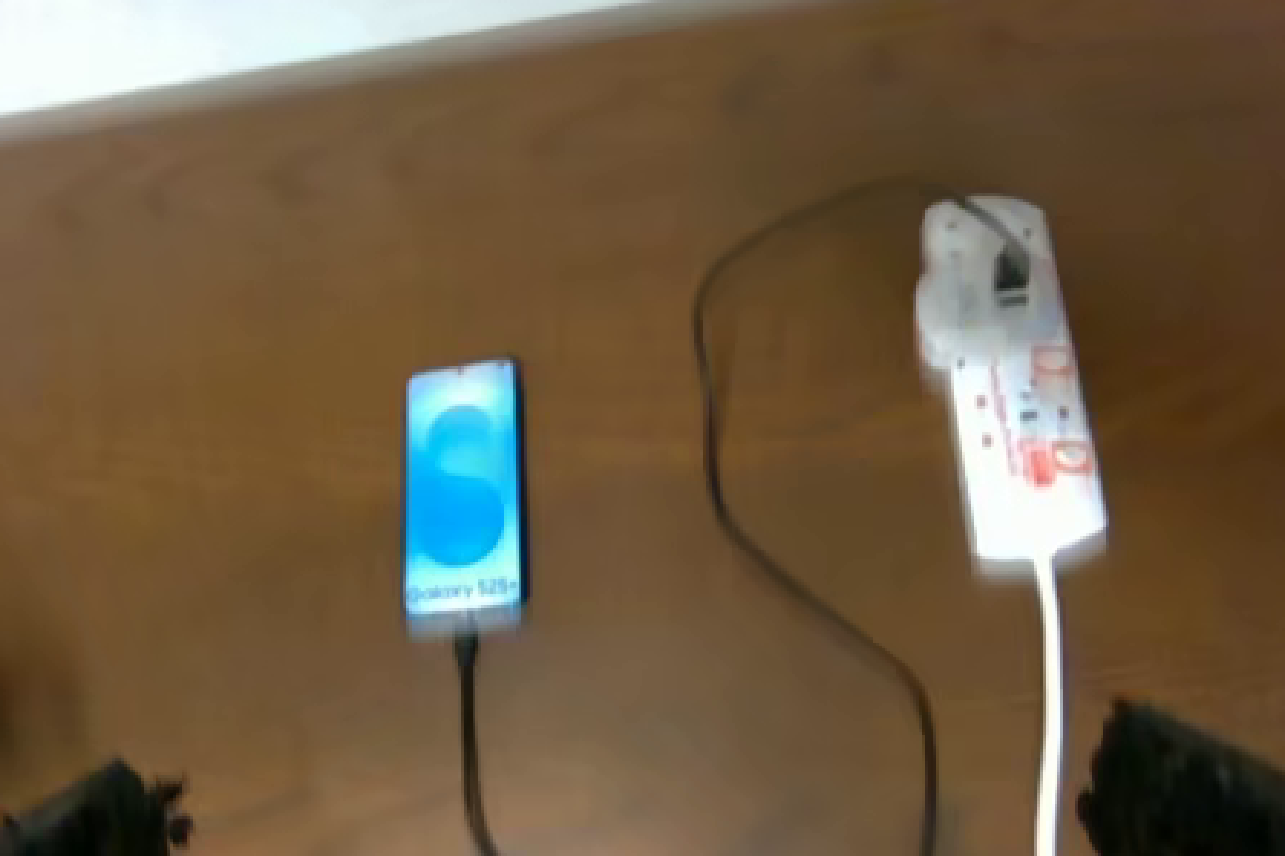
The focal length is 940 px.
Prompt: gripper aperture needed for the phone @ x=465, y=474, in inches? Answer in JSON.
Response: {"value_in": 2.8}

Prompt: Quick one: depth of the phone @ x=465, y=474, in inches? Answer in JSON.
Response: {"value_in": 22.3}

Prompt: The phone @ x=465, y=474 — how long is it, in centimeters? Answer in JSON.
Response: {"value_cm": 16.2}

